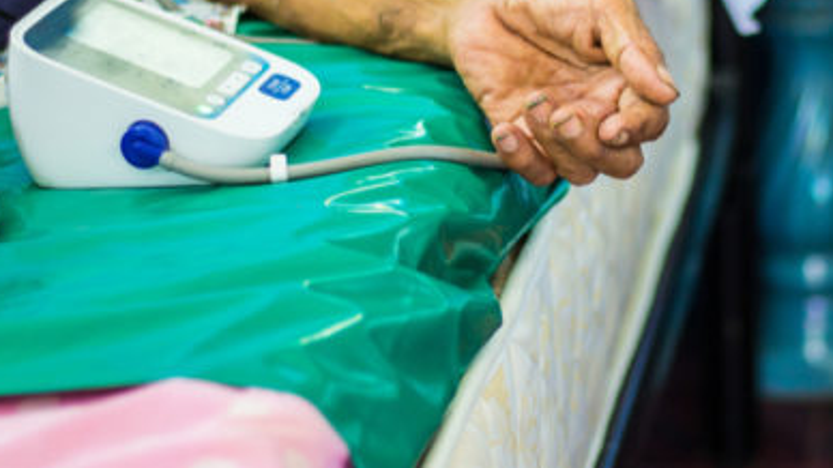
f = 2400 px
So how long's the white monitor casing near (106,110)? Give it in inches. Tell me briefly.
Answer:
close to 5.6 in
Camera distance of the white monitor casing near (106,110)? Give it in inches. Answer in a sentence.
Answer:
It's 45.0 in away.
